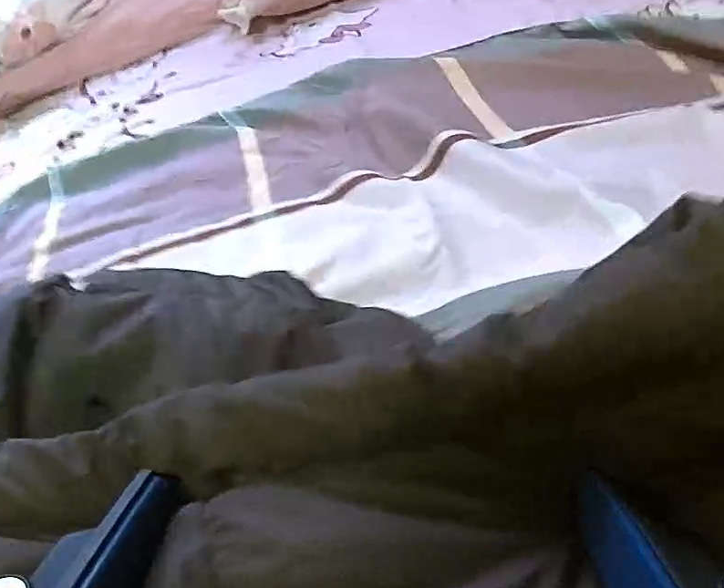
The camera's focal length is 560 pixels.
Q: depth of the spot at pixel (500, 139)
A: 371 mm
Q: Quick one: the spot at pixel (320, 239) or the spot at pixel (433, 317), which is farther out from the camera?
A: the spot at pixel (320, 239)
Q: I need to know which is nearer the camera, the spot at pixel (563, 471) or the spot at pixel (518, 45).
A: the spot at pixel (563, 471)
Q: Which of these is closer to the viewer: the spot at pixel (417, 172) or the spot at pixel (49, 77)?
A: the spot at pixel (417, 172)
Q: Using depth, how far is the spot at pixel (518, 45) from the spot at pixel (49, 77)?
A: 813 mm
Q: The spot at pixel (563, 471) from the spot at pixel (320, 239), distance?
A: 252 mm
